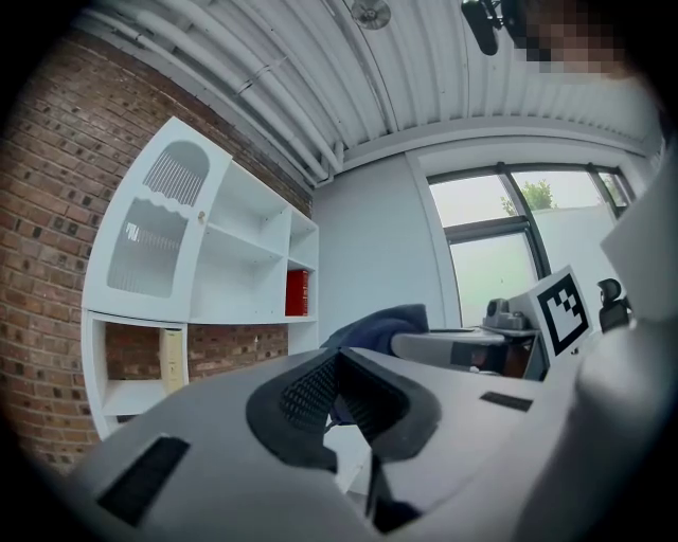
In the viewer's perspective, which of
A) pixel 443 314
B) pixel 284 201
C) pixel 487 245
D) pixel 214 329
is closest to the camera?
pixel 214 329

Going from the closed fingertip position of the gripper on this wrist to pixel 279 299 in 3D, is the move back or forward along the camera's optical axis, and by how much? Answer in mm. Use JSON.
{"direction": "forward", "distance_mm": 617}

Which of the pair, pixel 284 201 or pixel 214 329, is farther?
pixel 284 201

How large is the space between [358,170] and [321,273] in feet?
3.67

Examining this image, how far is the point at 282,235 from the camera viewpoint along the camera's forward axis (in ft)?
2.68

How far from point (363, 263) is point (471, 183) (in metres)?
1.41

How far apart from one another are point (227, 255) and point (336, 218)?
1.01 meters

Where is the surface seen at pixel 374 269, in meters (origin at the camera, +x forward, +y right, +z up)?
(1.189, 0.268, 0.009)

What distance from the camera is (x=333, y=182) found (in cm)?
159.7

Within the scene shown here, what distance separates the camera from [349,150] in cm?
143.0

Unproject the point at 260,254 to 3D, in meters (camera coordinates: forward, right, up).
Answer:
(0.723, -0.381, 0.077)

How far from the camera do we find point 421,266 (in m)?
1.05

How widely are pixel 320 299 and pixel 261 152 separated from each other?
1318 mm

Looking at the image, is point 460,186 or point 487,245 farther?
point 460,186

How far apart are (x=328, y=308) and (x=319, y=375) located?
1224mm

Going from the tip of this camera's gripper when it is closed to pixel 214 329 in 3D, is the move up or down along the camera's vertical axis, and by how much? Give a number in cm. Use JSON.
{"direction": "down", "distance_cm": 24.2}

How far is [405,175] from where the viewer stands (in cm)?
125.2

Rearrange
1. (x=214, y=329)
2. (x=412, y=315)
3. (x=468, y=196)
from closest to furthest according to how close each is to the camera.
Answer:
(x=412, y=315) < (x=214, y=329) < (x=468, y=196)

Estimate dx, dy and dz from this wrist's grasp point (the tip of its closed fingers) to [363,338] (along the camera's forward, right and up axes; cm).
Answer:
(3.9, 1.6, -1.3)

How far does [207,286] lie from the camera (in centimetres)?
61.1

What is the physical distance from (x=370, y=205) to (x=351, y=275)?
25.16 inches

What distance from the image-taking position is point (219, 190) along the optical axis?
0.65m

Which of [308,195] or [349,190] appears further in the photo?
[308,195]

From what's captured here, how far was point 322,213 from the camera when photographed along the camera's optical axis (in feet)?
5.07

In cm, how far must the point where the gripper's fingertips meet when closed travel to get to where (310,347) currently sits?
95.1

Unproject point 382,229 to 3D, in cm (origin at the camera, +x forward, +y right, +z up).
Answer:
(123.2, 35.1, 33.2)

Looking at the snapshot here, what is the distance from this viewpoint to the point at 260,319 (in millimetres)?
598
